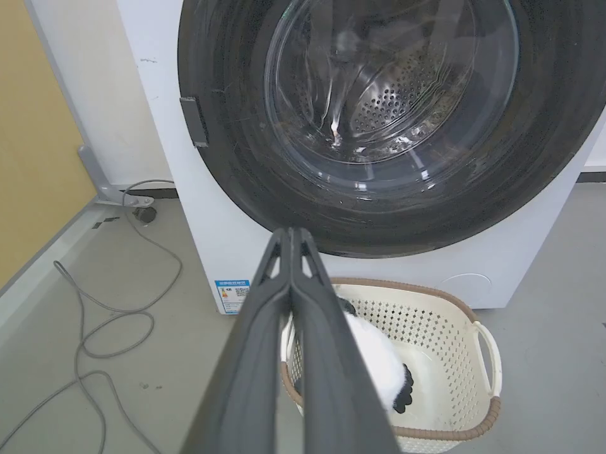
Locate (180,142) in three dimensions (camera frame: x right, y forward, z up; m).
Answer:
(-0.169, 0.422, 0.117)

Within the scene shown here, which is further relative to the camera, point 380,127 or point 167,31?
point 380,127

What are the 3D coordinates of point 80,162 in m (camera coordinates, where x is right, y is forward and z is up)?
(-0.706, 0.951, 0.203)

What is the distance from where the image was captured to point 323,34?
366 mm

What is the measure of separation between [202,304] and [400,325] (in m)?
0.45

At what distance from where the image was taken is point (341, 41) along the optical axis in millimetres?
373

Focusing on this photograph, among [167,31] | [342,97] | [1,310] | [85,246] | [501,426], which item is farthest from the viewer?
[85,246]

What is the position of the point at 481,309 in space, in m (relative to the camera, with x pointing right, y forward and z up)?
(0.396, 0.686, -0.184)

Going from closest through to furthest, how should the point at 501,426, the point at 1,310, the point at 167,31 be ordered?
the point at 167,31 < the point at 501,426 < the point at 1,310

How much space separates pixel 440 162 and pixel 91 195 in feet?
3.49

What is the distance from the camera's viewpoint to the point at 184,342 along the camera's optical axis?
673 millimetres

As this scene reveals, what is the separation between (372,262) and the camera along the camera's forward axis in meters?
0.56

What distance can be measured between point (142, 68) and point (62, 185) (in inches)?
29.32

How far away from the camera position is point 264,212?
0.46 metres

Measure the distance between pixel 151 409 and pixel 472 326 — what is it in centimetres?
58.4

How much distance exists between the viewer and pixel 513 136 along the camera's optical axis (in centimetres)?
37.5

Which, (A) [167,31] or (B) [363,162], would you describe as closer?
(A) [167,31]

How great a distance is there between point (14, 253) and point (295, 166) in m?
0.80

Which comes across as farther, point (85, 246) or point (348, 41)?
point (85, 246)

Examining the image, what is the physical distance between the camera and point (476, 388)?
17.71 inches

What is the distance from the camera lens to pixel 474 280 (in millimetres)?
593

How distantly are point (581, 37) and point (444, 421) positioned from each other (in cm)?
55.7

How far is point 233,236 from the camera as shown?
1.739 ft
